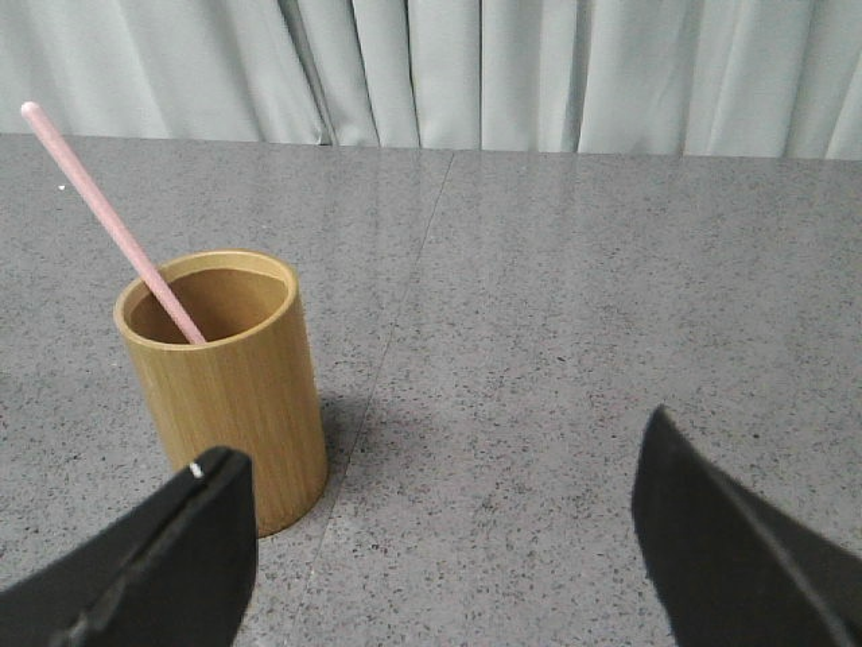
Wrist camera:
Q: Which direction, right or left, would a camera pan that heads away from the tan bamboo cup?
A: right
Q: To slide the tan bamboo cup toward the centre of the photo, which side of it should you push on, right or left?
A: left
